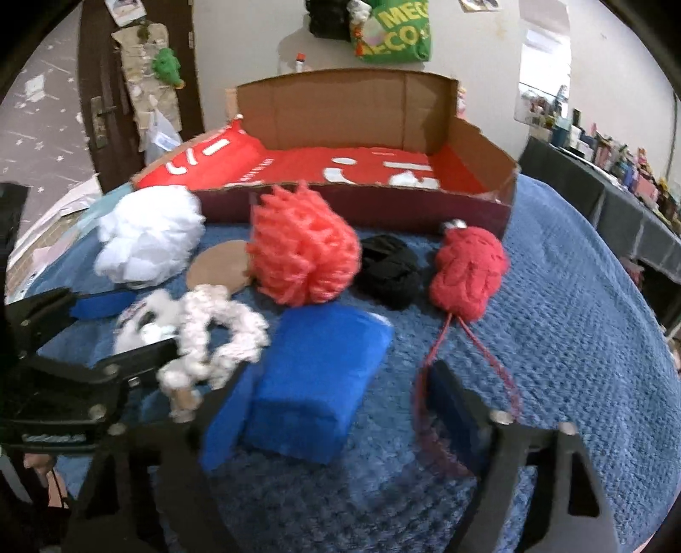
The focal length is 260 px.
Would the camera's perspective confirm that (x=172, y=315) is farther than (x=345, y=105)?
No

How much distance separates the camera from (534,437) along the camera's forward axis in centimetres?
5.4

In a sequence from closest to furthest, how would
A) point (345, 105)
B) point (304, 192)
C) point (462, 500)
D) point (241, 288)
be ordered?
point (462, 500), point (304, 192), point (241, 288), point (345, 105)

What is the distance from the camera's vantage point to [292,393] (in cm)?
9.9

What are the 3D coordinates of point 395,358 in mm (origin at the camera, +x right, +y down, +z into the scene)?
(26, 30, 121)

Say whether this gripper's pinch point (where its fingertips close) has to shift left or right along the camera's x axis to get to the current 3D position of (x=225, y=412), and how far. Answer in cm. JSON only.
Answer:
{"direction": "left", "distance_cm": 4.0}

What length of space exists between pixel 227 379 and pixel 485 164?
253 mm

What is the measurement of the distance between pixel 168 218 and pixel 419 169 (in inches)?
11.71

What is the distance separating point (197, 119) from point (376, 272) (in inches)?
66.77

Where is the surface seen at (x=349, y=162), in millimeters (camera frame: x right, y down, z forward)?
(11, -179, 320)

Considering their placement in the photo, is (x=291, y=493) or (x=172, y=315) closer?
(x=291, y=493)

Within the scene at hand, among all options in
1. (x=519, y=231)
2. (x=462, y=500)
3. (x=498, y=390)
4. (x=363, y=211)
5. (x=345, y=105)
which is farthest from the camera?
(x=345, y=105)

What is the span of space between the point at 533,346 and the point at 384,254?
101 millimetres

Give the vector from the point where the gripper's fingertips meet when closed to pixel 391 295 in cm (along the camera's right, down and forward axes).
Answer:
(2.5, -3.6, 0.5)

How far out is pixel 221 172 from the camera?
0.991 feet

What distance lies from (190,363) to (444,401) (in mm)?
104

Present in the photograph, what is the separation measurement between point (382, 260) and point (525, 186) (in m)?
0.34

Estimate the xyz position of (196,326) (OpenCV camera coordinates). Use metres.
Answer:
(-0.066, 0.015, 0.106)

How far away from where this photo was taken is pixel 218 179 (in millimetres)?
291

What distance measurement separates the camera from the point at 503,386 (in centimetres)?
10.3

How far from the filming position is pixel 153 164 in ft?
0.70

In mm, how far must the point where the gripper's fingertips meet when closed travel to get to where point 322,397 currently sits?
33

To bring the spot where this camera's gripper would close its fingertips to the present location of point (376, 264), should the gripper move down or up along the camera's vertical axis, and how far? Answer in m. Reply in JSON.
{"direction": "up", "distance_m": 0.052}

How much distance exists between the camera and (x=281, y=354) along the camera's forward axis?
0.11m

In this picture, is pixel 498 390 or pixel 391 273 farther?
pixel 391 273

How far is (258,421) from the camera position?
0.307 ft

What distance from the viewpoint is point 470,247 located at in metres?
0.13
